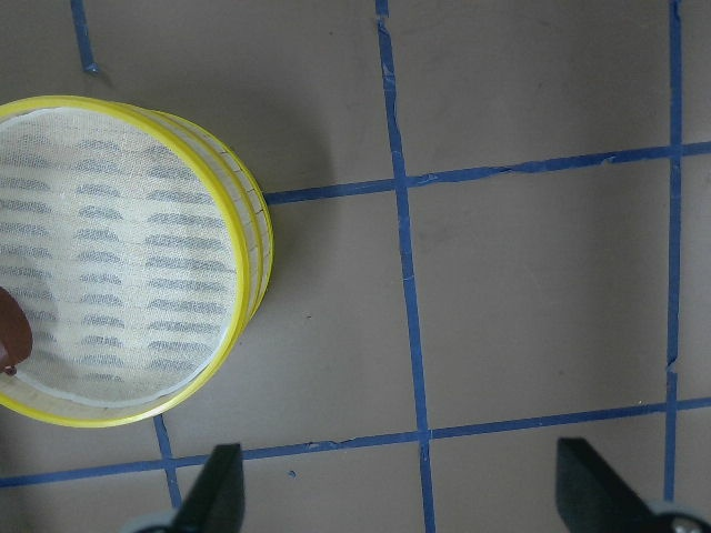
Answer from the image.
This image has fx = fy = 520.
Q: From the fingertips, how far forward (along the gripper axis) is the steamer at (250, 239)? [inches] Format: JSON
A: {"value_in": 7.8}
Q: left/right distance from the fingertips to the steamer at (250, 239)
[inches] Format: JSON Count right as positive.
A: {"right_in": -3.4}
